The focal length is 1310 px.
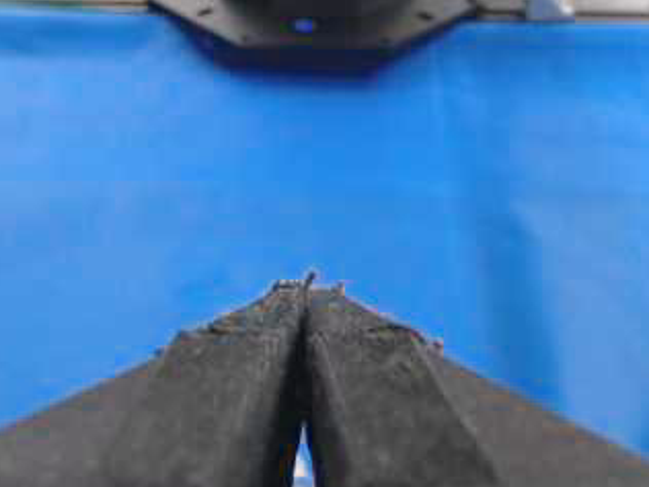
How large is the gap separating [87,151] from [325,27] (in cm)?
17.8

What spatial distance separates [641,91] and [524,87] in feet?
0.232

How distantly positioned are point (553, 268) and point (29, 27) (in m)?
0.376

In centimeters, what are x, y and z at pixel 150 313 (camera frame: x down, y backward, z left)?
(3.3, -61.1, 8.1)

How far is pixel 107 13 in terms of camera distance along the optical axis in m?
0.835

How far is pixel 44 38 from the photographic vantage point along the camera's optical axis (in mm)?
819

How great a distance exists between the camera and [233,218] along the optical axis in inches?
26.64

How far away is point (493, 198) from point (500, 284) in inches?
2.99

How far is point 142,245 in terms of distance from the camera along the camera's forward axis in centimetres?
65.6

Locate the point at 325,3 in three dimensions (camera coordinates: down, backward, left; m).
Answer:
(-0.149, -0.813, -0.001)

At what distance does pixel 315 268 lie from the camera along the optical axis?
64.3cm

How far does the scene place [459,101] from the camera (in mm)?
773

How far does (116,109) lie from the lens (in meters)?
0.761

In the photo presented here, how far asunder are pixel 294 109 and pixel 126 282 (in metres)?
0.183

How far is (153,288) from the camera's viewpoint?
62.7 cm

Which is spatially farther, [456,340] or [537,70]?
[537,70]

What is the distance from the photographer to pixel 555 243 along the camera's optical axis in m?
0.663

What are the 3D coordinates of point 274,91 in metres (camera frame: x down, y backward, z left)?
(-0.091, -0.780, 0.030)

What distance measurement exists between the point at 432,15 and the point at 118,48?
19.8 cm
